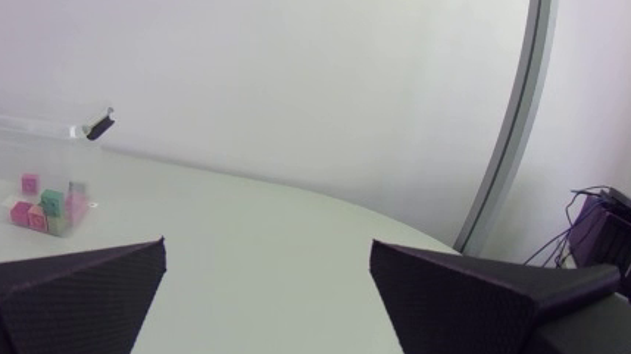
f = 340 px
- Does the spot at pixel (333,257) fall at a range of less than 30in from the camera?
= Yes
- Does the spot at pixel (427,337) fall at a range of less than 2in from the camera?
= No
- Does the spot at pixel (396,342) fall at a range of less than 9in from the camera?
= No
- Does the spot at pixel (84,297) fall at a range of less than 1in from the camera?
= No
- Does the spot at pixel (138,19) fall at a range of less than 10in from the camera?
= No
- Does the spot at pixel (22,188) fall at a range of less than 5.4in from the camera?
= No
